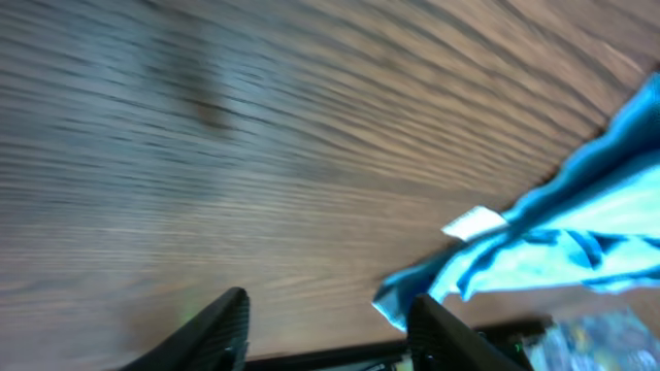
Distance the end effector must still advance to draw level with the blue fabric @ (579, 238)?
Around 8.6 centimeters to go.

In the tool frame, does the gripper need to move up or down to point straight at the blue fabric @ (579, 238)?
Move the gripper down.

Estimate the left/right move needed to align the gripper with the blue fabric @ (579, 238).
14.2 centimeters right, more or less.

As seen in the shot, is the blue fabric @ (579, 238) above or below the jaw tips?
In the shot, the blue fabric @ (579, 238) is above the jaw tips.

